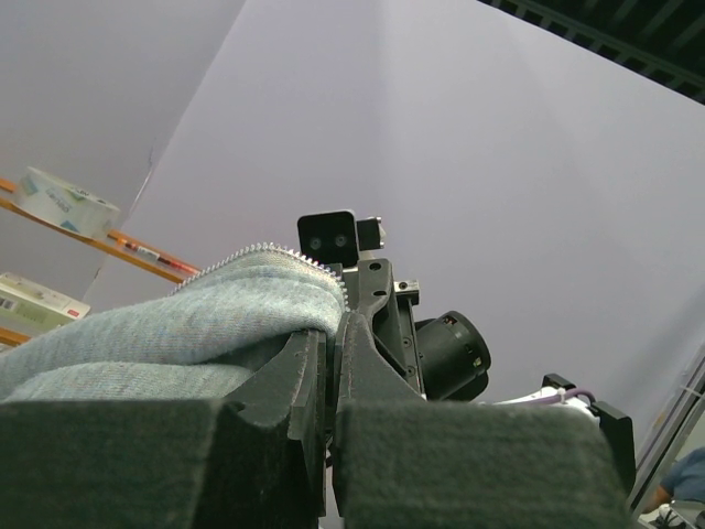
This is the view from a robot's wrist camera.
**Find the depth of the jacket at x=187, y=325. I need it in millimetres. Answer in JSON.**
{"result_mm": 120}

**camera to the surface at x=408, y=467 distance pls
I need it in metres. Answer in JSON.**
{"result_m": 0.031}

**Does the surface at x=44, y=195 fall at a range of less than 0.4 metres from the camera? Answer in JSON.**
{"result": false}

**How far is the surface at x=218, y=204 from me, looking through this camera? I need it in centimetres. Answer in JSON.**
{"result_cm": 84.6}

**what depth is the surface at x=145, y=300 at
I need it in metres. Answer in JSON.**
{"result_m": 0.877}

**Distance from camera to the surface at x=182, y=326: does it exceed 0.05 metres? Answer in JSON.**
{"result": true}

